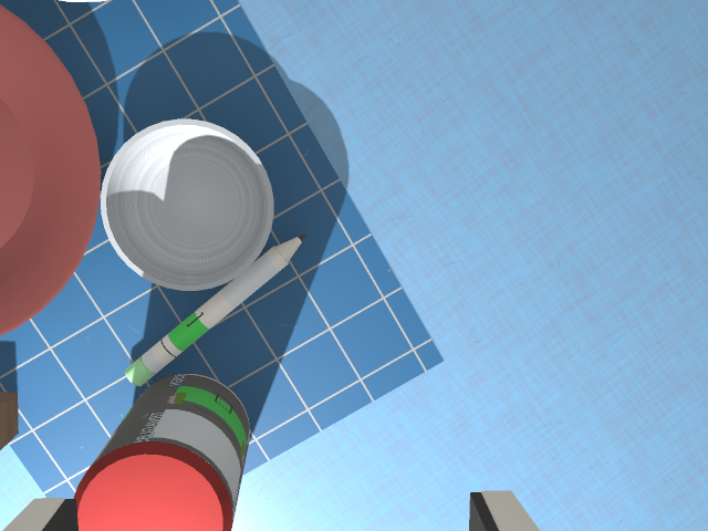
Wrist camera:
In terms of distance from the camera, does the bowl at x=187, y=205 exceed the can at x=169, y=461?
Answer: yes
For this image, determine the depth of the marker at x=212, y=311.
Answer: Maybe 0.397 m.
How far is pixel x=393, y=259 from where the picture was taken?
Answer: Approximately 0.414 m.
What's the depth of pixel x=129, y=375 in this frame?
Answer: 0.400 m from the camera.
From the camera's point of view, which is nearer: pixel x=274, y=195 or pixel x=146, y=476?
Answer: It's pixel x=146, y=476.
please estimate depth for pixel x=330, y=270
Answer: Roughly 0.412 m from the viewpoint.
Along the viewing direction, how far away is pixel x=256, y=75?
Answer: Roughly 0.392 m.
